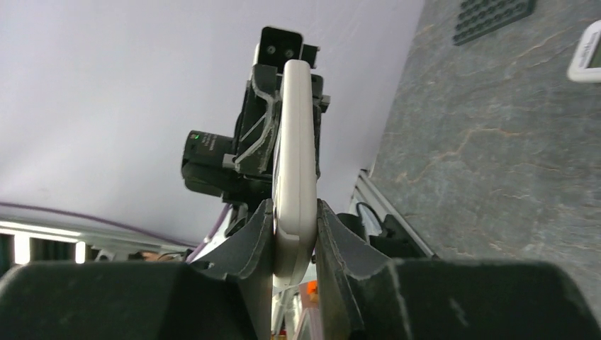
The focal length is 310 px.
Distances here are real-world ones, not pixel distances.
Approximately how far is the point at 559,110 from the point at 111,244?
2.823 ft

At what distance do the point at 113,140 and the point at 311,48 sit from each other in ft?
1.89

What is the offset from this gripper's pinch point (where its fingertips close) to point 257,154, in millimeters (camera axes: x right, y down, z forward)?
(-27, -29, 61)

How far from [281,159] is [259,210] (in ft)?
0.08

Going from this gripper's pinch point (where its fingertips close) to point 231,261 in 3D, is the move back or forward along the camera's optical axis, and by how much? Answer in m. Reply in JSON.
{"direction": "back", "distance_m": 0.074}

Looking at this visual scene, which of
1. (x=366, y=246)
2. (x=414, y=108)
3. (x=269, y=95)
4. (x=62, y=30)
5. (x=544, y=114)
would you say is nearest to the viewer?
(x=366, y=246)

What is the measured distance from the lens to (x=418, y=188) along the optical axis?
0.50 meters

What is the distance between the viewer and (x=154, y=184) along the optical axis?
0.72m

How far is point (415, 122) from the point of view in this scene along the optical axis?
1.796 ft

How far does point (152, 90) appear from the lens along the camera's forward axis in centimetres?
65.7

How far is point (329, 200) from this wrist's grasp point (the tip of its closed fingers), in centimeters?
64.8

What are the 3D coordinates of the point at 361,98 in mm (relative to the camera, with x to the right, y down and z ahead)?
(144, -166, 701)

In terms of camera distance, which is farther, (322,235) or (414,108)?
(414,108)

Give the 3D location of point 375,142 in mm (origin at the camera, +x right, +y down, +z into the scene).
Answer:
(185, -69, 742)

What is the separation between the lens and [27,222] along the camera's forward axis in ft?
2.33

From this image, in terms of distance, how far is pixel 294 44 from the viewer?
29.5 centimetres

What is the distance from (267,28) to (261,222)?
234 mm

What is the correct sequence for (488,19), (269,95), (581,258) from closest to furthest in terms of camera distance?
(269,95) < (581,258) < (488,19)

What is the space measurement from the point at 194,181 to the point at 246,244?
10.56 inches

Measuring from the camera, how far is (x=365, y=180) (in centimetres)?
71.9

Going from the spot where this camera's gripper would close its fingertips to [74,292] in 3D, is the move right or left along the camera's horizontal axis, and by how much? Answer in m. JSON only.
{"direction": "left", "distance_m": 0.022}

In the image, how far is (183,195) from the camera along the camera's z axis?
740 millimetres

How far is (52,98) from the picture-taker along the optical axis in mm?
642

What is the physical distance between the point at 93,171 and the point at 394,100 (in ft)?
2.28

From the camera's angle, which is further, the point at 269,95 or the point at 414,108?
the point at 414,108

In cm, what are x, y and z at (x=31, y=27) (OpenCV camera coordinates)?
(-52.5, -28.0, 59.7)

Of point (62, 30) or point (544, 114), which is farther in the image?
point (62, 30)
